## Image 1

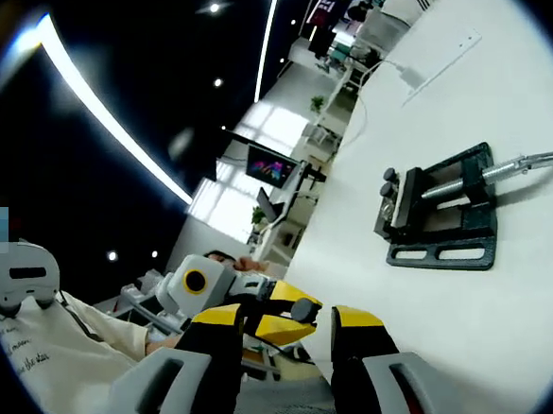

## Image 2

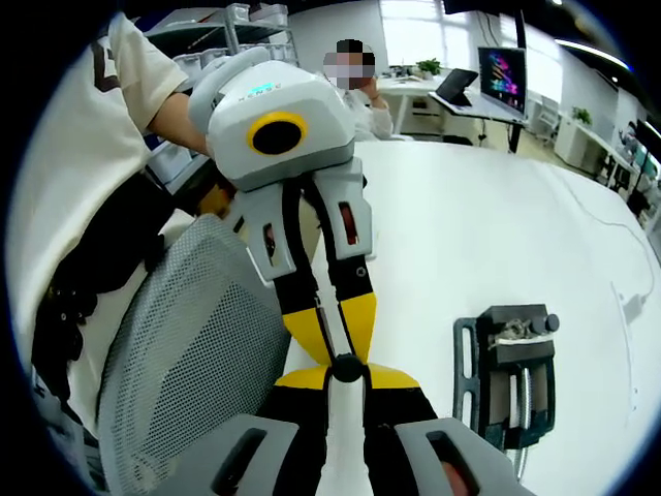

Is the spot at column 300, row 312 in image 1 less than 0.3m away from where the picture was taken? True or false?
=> true
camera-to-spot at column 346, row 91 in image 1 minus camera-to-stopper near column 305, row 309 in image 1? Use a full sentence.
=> The range offset of the spot at column 346, row 91 in image 1 beyond the stopper near column 305, row 309 in image 1 is 3.34m.
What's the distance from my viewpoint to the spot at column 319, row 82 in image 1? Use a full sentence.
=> The camera is separated from the spot at column 319, row 82 in image 1 by 4.38m.
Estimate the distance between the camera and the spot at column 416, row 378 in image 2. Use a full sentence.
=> The camera depth at the spot at column 416, row 378 in image 2 is 0.19m.
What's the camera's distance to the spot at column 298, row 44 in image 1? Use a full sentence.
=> Relative to the camera, the spot at column 298, row 44 in image 1 sits at a depth of 3.58m.
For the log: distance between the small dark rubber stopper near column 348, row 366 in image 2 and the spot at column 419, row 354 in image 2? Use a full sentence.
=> The direct distance between the small dark rubber stopper near column 348, row 366 in image 2 and the spot at column 419, row 354 in image 2 works out to 0.12m.
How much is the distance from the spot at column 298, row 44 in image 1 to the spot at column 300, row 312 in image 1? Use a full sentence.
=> The straight-line distance between the spot at column 298, row 44 in image 1 and the spot at column 300, row 312 in image 1 is 5.25m.
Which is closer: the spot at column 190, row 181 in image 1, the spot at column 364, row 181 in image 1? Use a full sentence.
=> The nearer to the camera, of the spot at column 190, row 181 in image 1 and the spot at column 364, row 181 in image 1, is the spot at column 364, row 181 in image 1.
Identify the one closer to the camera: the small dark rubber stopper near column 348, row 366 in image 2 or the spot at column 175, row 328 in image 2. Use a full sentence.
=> Measured from the camera, the closer of the small dark rubber stopper near column 348, row 366 in image 2 and the spot at column 175, row 328 in image 2 is the small dark rubber stopper near column 348, row 366 in image 2.
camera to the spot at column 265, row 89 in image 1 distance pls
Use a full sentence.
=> The z-distance from the camera to the spot at column 265, row 89 in image 1 is 4.30m.
